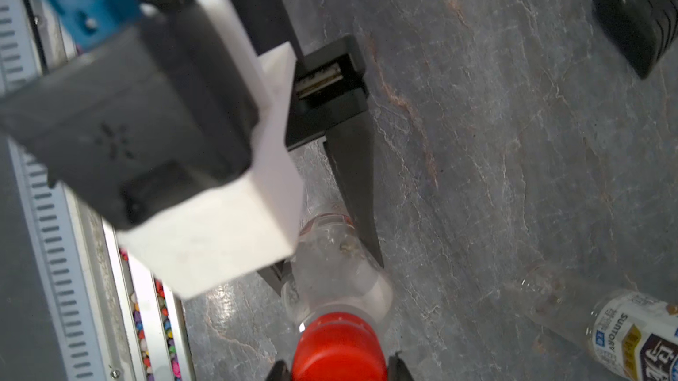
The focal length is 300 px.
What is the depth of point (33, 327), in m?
0.321
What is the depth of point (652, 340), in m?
0.205
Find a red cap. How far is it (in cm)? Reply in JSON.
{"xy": [339, 359], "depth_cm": 8.5}
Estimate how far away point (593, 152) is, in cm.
34.0
